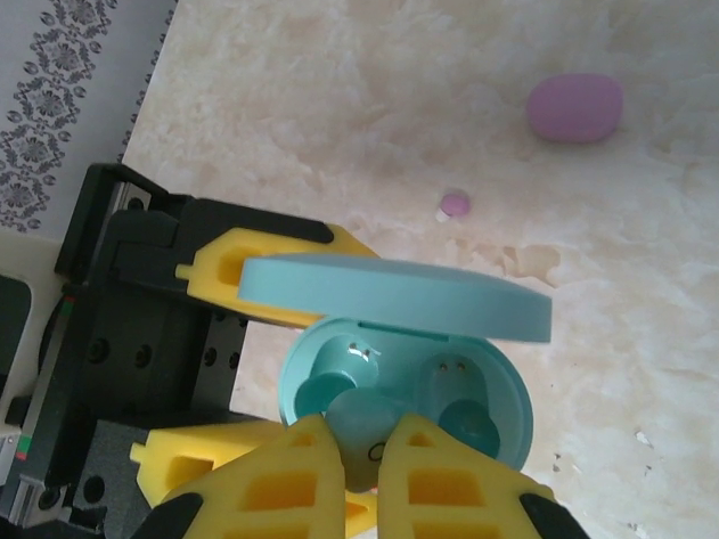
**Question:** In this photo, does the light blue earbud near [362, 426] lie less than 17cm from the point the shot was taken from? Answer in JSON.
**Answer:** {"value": true}

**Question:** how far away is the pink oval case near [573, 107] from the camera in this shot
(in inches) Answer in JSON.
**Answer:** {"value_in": 11.6}

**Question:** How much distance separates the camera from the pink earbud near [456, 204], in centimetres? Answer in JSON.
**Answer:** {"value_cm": 33.8}

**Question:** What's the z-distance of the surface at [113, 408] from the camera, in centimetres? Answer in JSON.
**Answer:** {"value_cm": 12.0}

